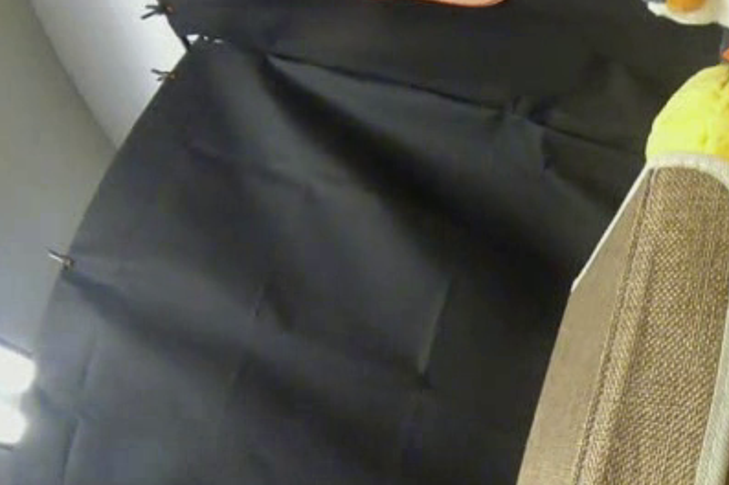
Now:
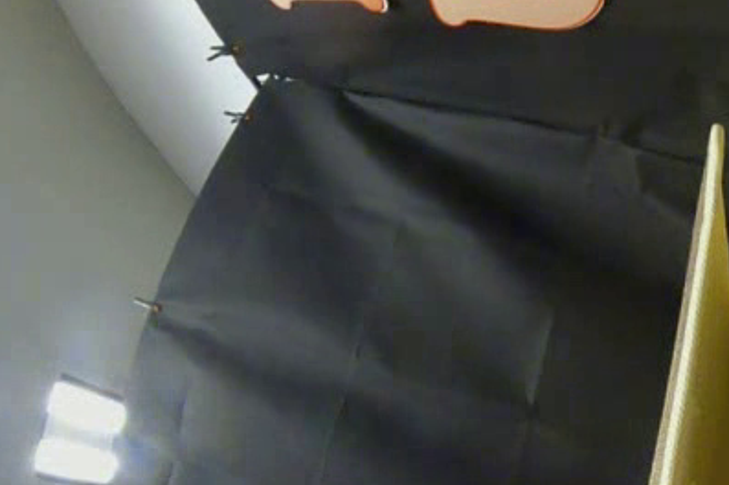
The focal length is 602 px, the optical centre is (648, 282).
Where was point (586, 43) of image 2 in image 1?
[498, 20]
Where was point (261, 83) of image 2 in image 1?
[190, 43]
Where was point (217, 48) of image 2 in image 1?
[152, 7]
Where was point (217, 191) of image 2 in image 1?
[137, 148]
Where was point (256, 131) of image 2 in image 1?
[180, 90]
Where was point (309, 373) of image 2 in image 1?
[210, 334]
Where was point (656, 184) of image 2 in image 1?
[558, 162]
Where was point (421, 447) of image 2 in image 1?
[312, 411]
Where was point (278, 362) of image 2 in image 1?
[182, 323]
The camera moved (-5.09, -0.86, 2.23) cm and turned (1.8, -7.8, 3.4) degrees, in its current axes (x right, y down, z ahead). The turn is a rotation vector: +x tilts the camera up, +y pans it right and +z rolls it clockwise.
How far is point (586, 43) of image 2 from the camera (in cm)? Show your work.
Match in image 1: (498, 20)
Lens distortion: too large to triangulate
Estimated depth ≈ 91.8 cm
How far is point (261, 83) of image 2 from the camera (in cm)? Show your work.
Match in image 1: (190, 43)
Lens distortion: too large to triangulate
Estimated depth ≈ 123.7 cm
